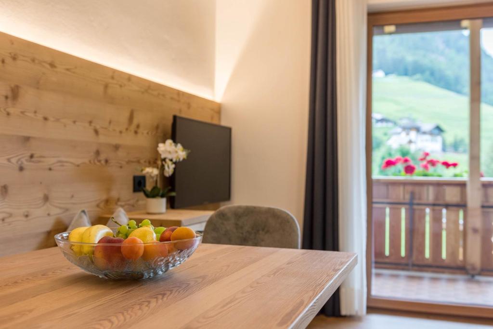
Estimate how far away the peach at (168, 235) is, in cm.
128.8
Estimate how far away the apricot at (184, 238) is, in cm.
127.6
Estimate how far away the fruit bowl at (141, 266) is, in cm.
119.3
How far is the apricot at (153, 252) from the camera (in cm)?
118.9
